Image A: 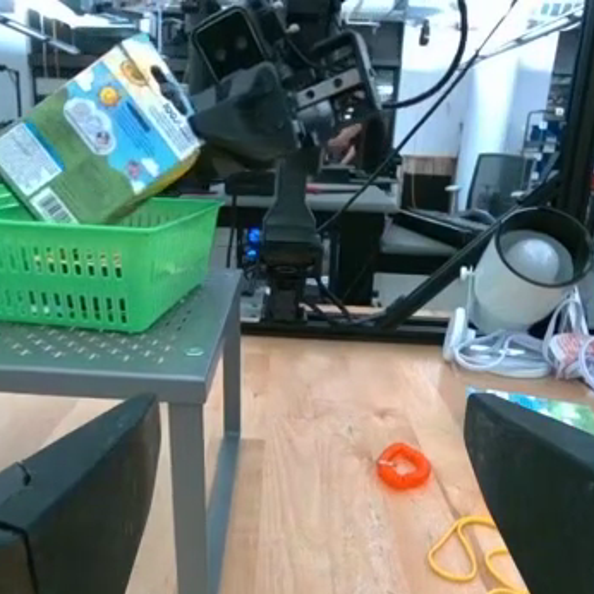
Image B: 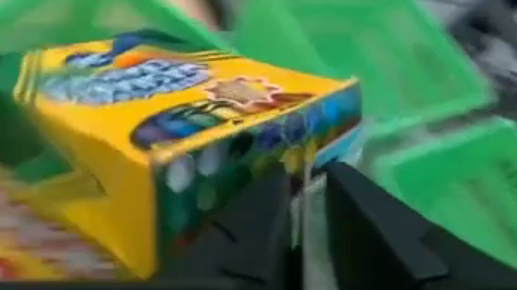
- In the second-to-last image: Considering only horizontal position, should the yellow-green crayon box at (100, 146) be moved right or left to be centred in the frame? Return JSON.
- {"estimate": "right"}
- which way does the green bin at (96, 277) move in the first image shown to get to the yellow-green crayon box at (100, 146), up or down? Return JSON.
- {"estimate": "up"}
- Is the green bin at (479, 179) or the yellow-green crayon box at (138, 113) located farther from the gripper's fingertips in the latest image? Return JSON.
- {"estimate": "green bin"}
